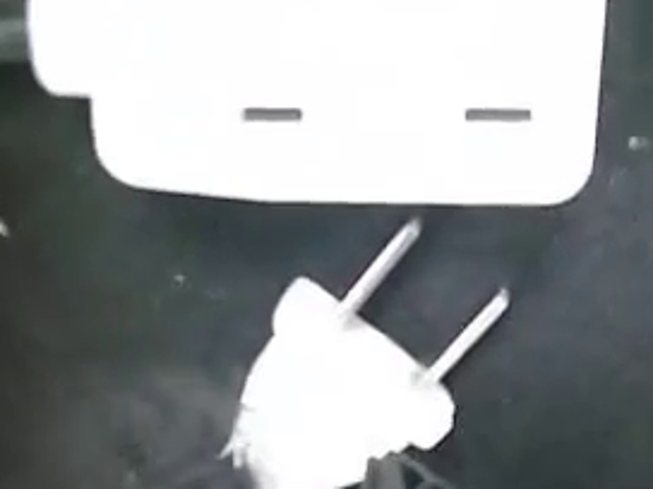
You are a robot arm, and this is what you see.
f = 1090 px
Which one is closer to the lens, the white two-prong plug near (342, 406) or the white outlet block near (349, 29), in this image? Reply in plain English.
Should be the white outlet block.
